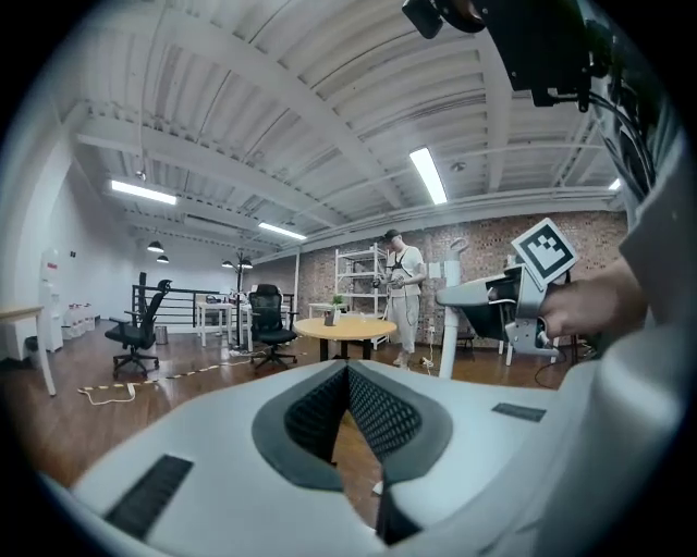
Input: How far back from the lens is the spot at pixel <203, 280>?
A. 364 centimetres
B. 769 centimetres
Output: B
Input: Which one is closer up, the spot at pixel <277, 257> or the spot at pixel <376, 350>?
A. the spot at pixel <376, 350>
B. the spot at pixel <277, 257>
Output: A
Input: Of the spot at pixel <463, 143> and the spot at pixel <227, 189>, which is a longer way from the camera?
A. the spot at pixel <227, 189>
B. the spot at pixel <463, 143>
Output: A
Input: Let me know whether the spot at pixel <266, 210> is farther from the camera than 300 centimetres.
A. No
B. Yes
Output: B
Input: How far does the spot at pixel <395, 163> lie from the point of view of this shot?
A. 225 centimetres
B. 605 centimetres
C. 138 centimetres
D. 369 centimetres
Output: D
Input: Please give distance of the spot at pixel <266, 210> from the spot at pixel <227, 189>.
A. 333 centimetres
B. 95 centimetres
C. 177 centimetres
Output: C
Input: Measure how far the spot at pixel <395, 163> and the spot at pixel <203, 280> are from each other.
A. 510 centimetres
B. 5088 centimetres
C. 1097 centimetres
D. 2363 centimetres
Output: C
